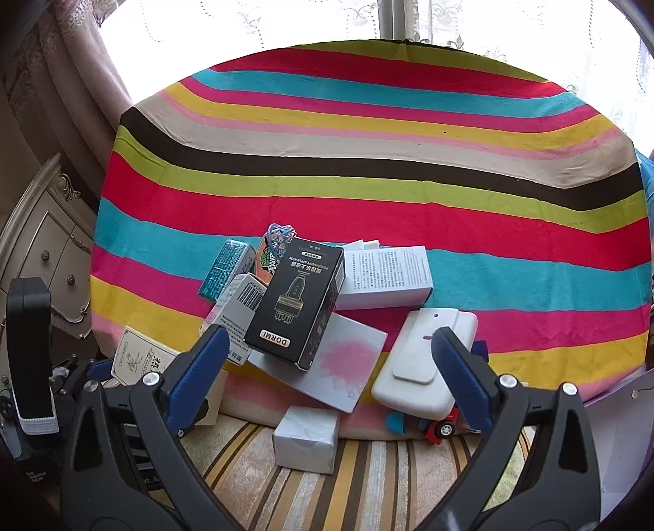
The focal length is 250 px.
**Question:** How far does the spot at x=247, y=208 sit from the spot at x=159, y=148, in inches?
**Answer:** Approx. 8.4 in.

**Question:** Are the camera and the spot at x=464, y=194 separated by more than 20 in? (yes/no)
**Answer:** No.

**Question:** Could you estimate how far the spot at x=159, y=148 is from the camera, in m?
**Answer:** Approx. 0.322 m.

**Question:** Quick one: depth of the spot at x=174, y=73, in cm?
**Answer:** Approx. 41.2 cm.

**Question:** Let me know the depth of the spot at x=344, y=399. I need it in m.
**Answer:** Approx. 0.152 m.

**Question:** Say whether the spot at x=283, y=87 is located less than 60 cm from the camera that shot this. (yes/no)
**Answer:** Yes.

